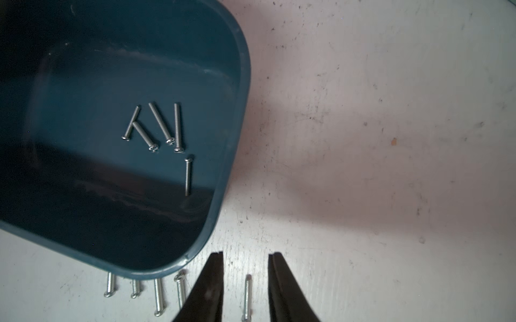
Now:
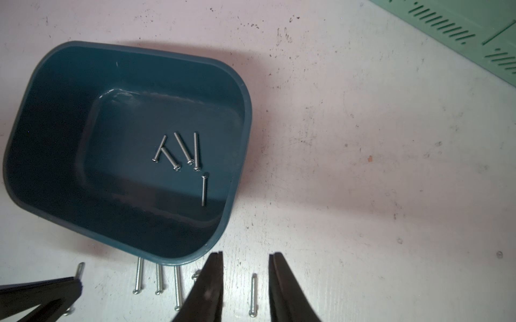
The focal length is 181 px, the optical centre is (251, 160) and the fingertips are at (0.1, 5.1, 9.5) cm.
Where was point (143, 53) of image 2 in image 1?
out of view
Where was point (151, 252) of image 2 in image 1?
[118, 264]
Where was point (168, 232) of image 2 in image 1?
[142, 228]
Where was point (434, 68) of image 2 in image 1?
[484, 25]
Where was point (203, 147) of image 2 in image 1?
[187, 123]
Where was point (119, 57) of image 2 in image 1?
out of view
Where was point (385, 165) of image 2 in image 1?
[412, 149]
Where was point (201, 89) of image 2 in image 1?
[182, 44]
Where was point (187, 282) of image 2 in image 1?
[169, 284]
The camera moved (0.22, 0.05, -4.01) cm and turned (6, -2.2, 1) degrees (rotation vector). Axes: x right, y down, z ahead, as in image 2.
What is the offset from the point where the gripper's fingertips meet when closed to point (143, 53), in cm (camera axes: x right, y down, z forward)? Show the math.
Match in image 1: out of view, so can't triangulate
Depth by eye ≈ 17.2 cm
Right of the camera ≈ -10.3 cm
Down from the camera ≈ -9.5 cm
Offset = (right, down, depth) - fingertips = (-10.3, -9.5, 17.2) - (0.1, 5.1, 9.5) = (-10.4, -14.6, 7.7) cm
Would the fingertips close on that exact spot? no
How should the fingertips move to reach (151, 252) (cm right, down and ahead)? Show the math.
Match in image 1: (118, 264)
Lens distortion: small
With the camera's turn undone = (118, 264) rotated by (-6, 2.2, -1) degrees = (122, 290)
Shift in y = 290 - 252 = 38 px
Pixels from centre = 290 - 160 = 130 px
Depth = (focal length × move down - pixels from centre × move ahead) / shift = (181 × 0.05 - 130 × (-4.01)) / 38 = (9.05 - (-521.3)) / 38 = 530.35 / 38 = 14.0 cm
Right of the camera ≈ -7.8 cm
Down from the camera ≈ 6.6 cm
Offset = (right, down, depth) - fingertips = (-7.8, 6.6, 14.0) - (0.1, 5.1, 9.5) = (-7.9, 1.5, 4.5) cm
Would the fingertips close on that exact spot? no
